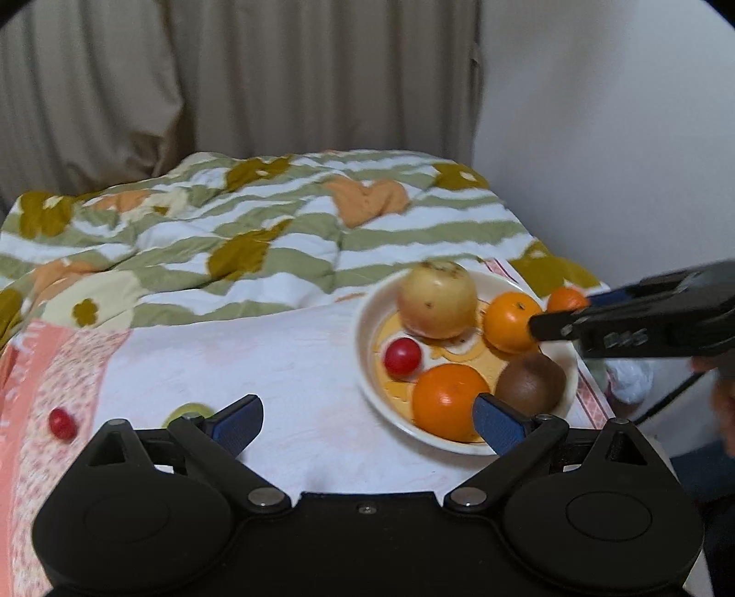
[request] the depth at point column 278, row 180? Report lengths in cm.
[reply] That's 95.1 centimeters.
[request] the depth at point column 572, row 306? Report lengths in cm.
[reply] That's 19.0 centimeters.
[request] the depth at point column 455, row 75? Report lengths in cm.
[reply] That's 105.0 centimeters.
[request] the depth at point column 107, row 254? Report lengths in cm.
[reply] That's 68.2 centimeters.
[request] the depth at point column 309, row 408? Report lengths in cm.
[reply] That's 26.6 centimeters.
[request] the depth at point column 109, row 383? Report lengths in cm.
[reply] That's 26.5 centimeters.
